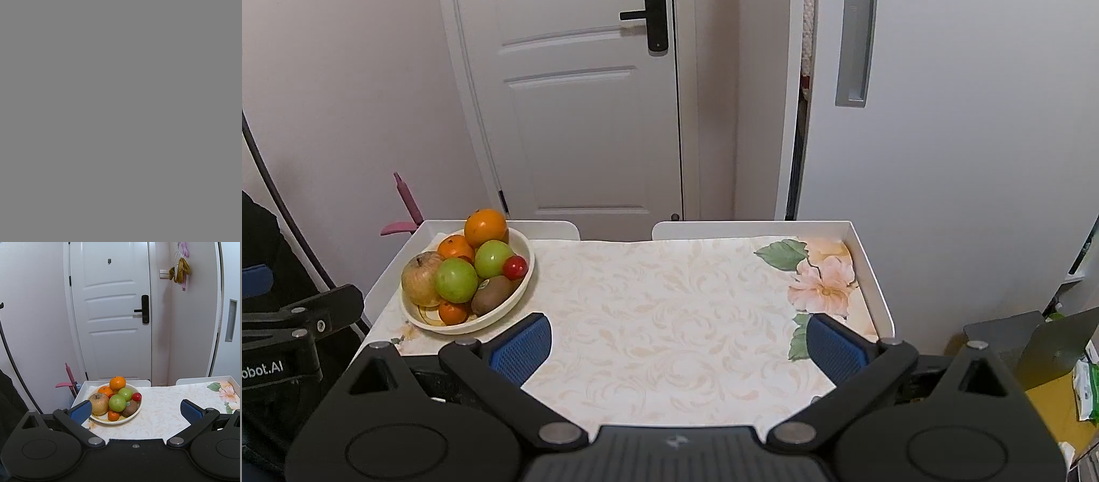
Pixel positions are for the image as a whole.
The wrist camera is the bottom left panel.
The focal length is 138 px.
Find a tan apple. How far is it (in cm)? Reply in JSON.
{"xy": [99, 403], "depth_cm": 39.6}
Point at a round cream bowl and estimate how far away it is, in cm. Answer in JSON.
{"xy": [138, 412], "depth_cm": 40.3}
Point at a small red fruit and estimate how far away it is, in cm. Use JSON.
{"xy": [136, 396], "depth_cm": 44.4}
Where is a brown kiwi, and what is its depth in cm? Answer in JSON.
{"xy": [129, 408], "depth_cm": 40.6}
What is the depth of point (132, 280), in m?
1.050
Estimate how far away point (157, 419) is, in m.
0.414
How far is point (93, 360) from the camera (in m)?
1.461
